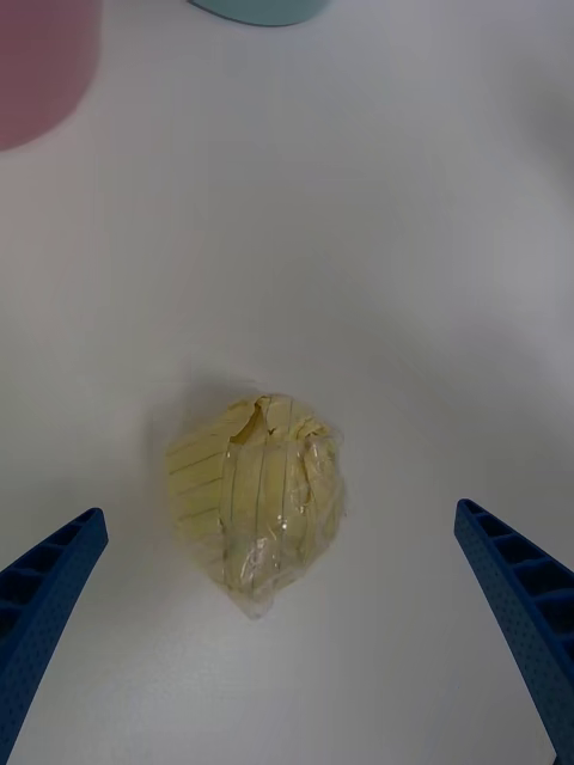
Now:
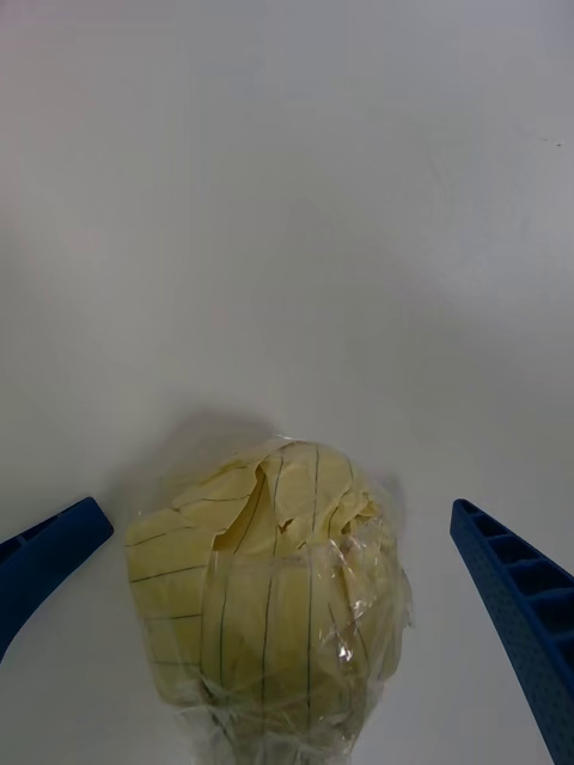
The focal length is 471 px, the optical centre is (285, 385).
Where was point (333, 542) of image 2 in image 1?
[299, 441]
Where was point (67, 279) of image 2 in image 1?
[127, 286]
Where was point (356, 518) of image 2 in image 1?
[314, 433]
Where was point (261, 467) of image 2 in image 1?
[257, 403]
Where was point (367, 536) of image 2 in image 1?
[320, 442]
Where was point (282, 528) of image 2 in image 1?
[270, 432]
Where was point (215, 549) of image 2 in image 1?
[230, 442]
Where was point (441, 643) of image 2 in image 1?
[372, 561]
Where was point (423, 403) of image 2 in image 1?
[366, 391]
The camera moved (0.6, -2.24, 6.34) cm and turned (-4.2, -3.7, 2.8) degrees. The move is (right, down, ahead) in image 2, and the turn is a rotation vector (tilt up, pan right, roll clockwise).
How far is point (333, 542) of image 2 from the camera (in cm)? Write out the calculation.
Match in image 1: (299, 441)
Lens distortion: small
Corrected for the turn = (299, 441) rotated by (4.2, 3.7, -2.8) degrees = (331, 405)
Disparity in y = 405 − 542 = -137 px
Pixels from centre = 405 − 385 = 20 px
Depth = (focal length × move down − pixels from centre × move ahead) ÷ disparity = (471 × (-2.24) − 20 × 6.34) ÷ (-137) = (-1055.04 − 126.8) ÷ (-137) = -1181.84 ÷ (-137) = 8.6 cm
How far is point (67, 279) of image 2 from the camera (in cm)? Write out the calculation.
Match in image 1: (127, 286)
Lens distortion: small
Corrected for the turn = (127, 286) rotated by (4.2, 3.7, -2.8) degrees = (152, 259)
Disparity in x = 152 − 67 = 85 px
Pixels from centre = 152 − 285 = -133 px
Depth = (focal length × move right − pixels from centre × move ahead) ÷ disparity = (471 × 0.6 − (-133) × 6.34) ÷ 85 = (282.6 − (-843.22)) ÷ 85 = 1125.82 ÷ 85 = 13.2 cm
